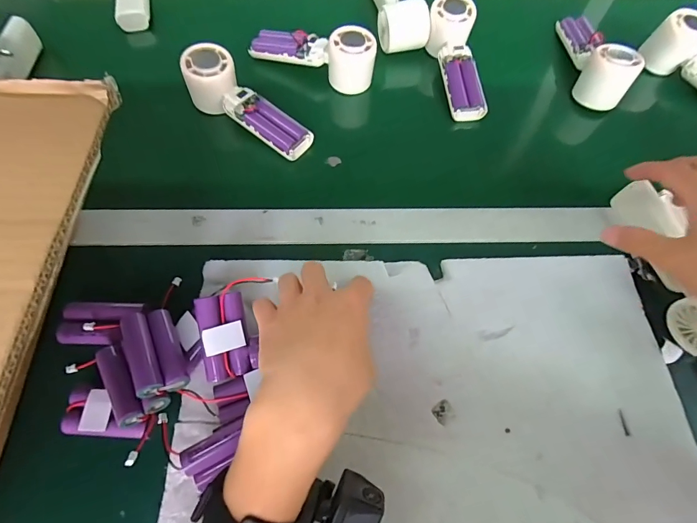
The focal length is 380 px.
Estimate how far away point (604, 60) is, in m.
0.46
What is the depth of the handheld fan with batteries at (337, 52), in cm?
47.4
